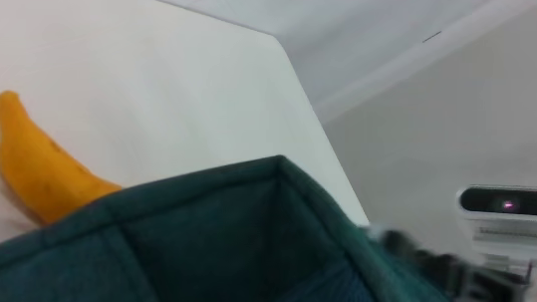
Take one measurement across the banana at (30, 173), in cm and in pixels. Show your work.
Actual size ~ 3.7 cm
Endpoints: (13, 193), (57, 144)
Apparent size = sqrt((57 - 13)**2 + (193 - 144)**2) = 66 px
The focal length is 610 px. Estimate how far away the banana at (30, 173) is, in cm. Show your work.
Depth = focal length * actual size / apparent size = 610 * 3.7 / 66 = 34.2 cm
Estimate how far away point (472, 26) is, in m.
1.39
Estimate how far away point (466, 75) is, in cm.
157.2
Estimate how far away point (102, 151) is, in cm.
43.7
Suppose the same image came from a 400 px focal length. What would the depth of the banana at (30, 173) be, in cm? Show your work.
Depth = focal length * actual size / apparent size = 400 * 3.7 / 66 = 22.4 cm
